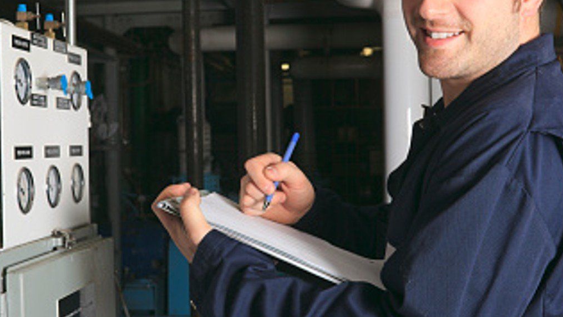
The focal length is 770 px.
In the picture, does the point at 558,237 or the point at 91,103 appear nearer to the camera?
the point at 558,237

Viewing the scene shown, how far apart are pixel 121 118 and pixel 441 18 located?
5.92 meters

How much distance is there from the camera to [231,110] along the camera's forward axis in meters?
8.39

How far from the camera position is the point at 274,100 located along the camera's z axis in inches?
294

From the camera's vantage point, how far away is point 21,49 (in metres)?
1.81

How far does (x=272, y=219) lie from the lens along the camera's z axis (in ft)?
4.73

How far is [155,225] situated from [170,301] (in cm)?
85

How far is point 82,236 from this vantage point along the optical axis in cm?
213

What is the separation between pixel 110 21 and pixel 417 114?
4.78 meters

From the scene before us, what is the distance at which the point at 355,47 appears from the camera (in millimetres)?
6852

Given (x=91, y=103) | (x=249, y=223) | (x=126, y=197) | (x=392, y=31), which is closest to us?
(x=249, y=223)

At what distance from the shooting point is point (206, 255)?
109 cm

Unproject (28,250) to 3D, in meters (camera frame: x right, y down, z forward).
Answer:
(-0.60, 0.22, 1.79)

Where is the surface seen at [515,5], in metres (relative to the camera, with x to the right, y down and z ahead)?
(0.32, -0.21, 1.08)

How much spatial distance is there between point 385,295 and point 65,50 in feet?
4.72

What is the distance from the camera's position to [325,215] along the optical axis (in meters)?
1.45

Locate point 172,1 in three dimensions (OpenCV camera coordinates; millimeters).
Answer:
(-1003, -1440, 6967)

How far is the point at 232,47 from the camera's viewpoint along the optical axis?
628 cm

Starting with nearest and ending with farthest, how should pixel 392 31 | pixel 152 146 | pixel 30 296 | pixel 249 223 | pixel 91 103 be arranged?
pixel 249 223 < pixel 30 296 < pixel 392 31 < pixel 91 103 < pixel 152 146

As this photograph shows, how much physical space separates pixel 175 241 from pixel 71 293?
31.5 inches

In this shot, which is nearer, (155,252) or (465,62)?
(465,62)

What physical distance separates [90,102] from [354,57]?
90.3 inches

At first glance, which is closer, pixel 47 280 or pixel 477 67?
pixel 477 67
